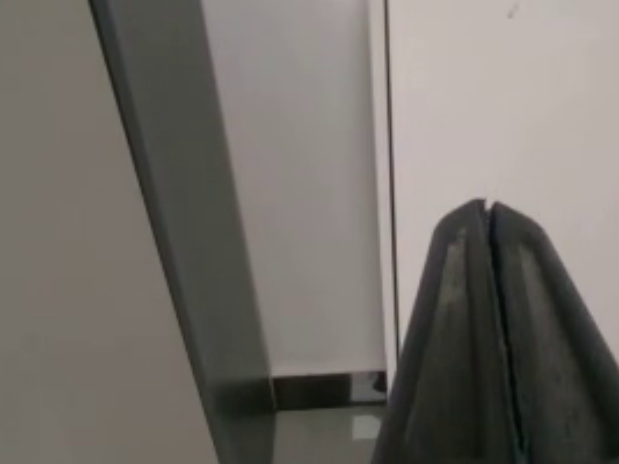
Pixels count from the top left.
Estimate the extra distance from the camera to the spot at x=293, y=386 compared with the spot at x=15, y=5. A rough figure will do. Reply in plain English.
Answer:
Estimated 63 centimeters.
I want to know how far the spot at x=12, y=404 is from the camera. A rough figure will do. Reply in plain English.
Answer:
The depth is 79 centimeters.
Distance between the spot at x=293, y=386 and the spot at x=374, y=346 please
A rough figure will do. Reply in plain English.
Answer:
Close to 15 centimeters.
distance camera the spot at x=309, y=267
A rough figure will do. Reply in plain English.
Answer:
103 centimeters.
